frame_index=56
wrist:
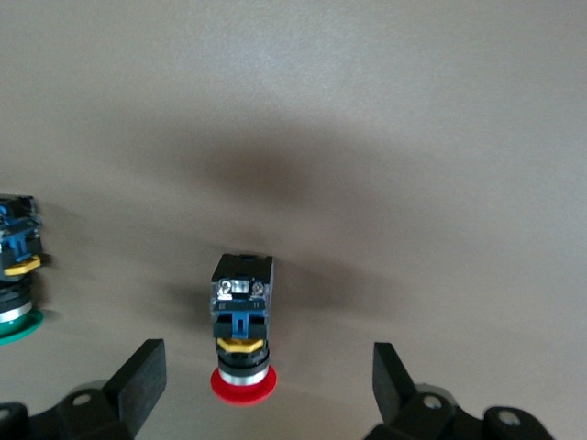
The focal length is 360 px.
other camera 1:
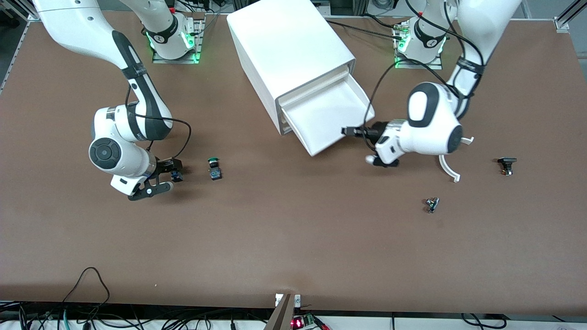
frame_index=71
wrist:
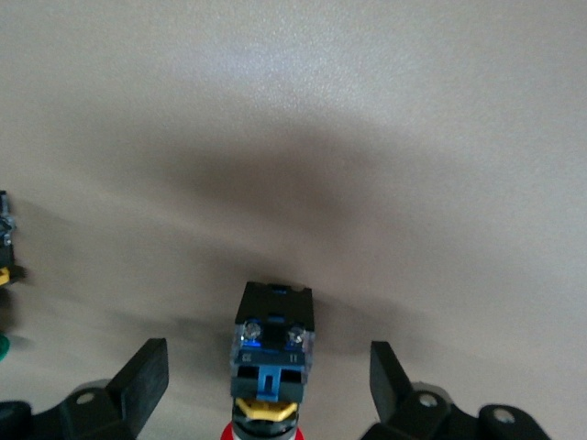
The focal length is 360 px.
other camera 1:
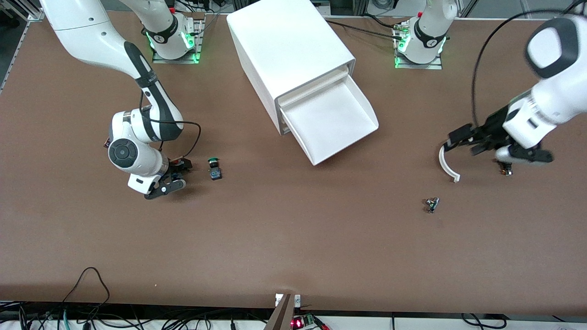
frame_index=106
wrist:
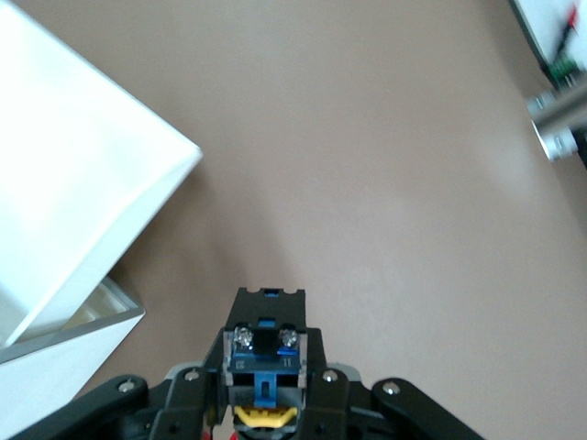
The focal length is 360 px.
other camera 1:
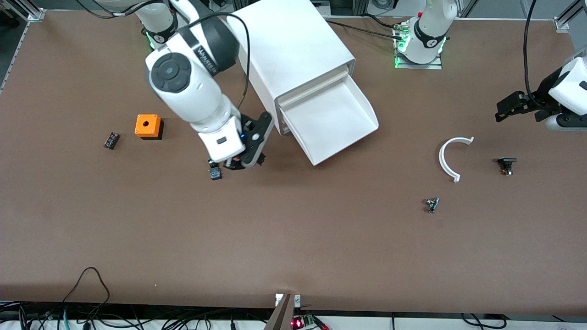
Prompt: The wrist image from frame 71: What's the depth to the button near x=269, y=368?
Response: About 13.1 cm

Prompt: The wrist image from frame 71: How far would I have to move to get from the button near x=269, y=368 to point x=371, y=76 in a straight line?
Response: About 11.6 cm

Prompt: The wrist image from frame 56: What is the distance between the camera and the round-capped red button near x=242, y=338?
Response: About 18.1 cm

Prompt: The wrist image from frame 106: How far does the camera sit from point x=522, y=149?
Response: About 45.9 cm

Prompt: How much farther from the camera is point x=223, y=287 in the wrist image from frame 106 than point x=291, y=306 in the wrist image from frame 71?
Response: 31.7 cm

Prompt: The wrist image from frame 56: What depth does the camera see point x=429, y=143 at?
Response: About 18.7 cm

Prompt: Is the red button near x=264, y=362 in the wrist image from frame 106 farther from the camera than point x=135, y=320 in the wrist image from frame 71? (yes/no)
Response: No

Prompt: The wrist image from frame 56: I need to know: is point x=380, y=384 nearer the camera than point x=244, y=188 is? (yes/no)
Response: Yes

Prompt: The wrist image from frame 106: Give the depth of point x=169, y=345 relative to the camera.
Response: About 45.5 cm

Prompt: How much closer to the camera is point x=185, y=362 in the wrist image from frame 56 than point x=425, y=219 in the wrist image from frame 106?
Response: 22.5 cm

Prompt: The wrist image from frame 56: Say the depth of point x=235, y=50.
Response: About 17.3 cm

